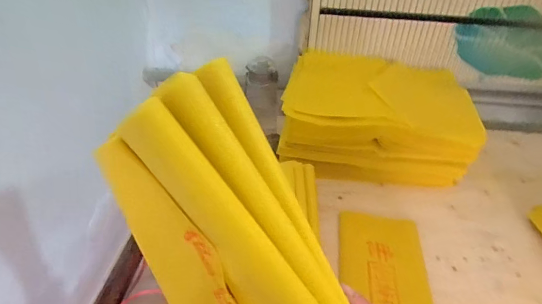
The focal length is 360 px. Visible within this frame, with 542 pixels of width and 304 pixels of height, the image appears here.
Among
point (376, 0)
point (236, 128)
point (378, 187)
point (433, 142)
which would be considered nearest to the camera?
point (236, 128)

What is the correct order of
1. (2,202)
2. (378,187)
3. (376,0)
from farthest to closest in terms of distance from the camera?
1. (376,0)
2. (378,187)
3. (2,202)

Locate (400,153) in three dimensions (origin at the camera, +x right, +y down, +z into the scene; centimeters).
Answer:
(25.1, 0.2, 70.1)

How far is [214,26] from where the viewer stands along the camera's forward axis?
3.316ft

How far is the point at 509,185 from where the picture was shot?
0.771 meters

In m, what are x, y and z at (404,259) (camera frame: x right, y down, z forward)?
(0.218, 0.177, 0.592)

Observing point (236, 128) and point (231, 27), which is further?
point (231, 27)

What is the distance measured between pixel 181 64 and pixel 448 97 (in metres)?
0.722

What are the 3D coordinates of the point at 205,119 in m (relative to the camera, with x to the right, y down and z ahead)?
(-0.028, -0.014, 0.154)

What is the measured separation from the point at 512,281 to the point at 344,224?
270 millimetres

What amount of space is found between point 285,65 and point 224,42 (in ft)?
0.615

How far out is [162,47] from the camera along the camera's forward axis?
3.405 ft

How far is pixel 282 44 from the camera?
0.981 meters

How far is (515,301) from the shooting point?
540mm

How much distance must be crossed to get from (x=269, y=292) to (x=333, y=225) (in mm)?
516

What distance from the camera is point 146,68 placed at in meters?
1.038

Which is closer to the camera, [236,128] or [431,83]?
[236,128]

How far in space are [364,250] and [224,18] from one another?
2.371 ft

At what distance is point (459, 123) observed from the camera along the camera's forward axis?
2.132ft

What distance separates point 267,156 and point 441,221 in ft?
2.001

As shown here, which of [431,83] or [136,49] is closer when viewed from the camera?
[431,83]

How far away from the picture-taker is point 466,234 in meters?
0.653

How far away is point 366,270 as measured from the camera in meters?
0.575
